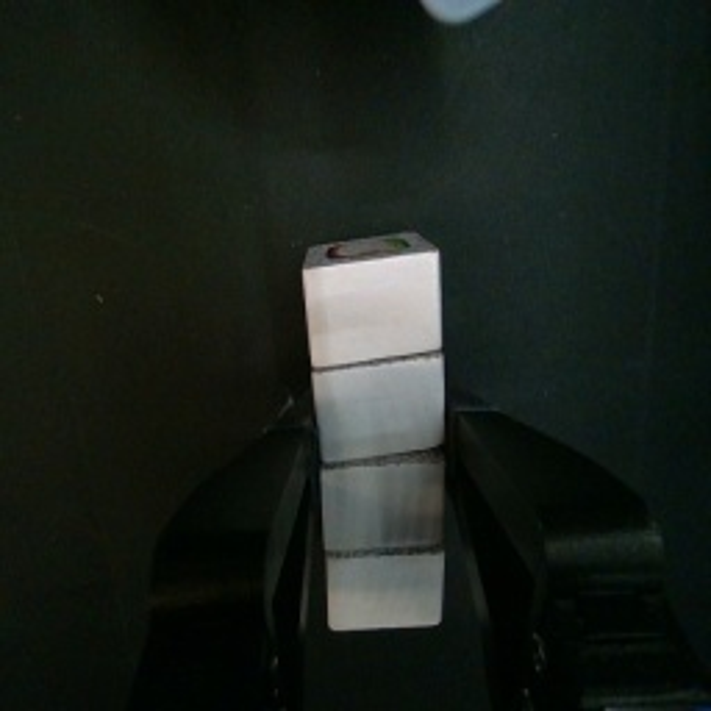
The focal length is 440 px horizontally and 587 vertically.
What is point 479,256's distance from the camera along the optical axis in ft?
0.532

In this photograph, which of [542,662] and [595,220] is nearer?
[542,662]

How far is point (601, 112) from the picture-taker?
15.7cm

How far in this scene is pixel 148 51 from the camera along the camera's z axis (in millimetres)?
144

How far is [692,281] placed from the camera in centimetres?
16.9

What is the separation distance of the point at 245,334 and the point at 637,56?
0.524 feet

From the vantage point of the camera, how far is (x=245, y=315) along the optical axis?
0.525 feet

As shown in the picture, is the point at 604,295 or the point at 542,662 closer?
the point at 542,662

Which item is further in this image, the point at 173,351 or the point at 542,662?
the point at 173,351

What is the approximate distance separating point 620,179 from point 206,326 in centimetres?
15.9

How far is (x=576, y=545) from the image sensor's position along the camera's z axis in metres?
0.071

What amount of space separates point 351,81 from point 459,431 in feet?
0.320

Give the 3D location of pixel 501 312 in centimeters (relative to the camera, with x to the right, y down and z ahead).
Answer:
(5.5, -1.2, 16.6)

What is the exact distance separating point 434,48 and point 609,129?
0.068 meters

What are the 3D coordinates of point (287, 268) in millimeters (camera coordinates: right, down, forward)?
(-25, -23, 158)

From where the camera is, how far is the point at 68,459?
0.164 meters

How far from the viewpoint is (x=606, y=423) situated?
17.6 centimetres

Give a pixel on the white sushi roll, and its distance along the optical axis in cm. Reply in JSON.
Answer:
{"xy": [373, 348], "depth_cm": 12.0}
